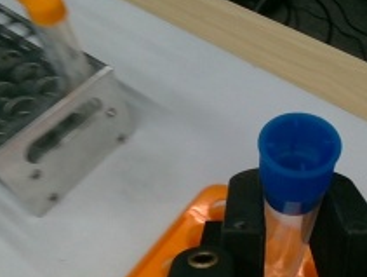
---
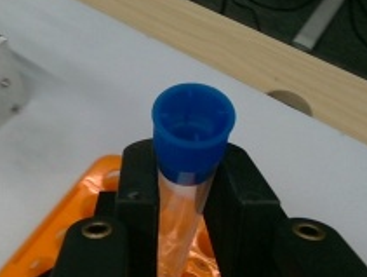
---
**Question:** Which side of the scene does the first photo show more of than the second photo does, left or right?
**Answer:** left

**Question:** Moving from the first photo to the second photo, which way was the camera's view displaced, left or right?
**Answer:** right

